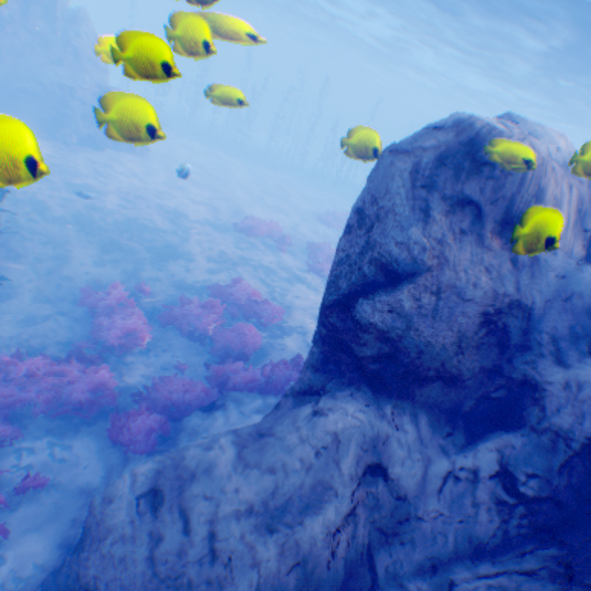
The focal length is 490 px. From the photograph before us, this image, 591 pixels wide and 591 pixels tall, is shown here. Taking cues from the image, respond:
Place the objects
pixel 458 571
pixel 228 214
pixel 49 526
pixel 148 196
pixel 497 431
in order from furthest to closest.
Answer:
pixel 228 214 → pixel 148 196 → pixel 49 526 → pixel 497 431 → pixel 458 571

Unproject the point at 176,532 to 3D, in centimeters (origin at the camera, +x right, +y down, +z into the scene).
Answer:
(-138, 284, 601)

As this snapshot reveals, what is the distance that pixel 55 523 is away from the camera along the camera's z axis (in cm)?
846

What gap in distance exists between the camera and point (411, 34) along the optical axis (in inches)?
1333

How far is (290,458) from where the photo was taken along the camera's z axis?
5.90 metres

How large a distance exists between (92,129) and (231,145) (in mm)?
21707

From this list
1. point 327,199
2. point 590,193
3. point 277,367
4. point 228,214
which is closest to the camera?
point 590,193

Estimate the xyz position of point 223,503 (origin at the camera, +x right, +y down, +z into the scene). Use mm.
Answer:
(-827, 2517, 5994)

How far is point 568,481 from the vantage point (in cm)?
527

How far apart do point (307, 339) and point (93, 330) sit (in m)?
5.41

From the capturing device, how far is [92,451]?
9.81 m

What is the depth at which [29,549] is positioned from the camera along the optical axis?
318 inches

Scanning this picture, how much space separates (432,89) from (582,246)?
55.5 m

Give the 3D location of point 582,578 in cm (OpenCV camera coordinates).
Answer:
(272, 268, 418)

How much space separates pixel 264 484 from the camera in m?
5.85

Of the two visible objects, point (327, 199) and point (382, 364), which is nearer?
point (382, 364)

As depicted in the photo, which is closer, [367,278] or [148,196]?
[367,278]

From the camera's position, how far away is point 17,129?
13.5 ft

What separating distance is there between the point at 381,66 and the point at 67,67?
38441 millimetres

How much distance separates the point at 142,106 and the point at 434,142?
126 inches

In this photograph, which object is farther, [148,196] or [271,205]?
[271,205]

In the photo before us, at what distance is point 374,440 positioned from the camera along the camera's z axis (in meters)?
5.80

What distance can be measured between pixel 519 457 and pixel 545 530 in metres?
0.87
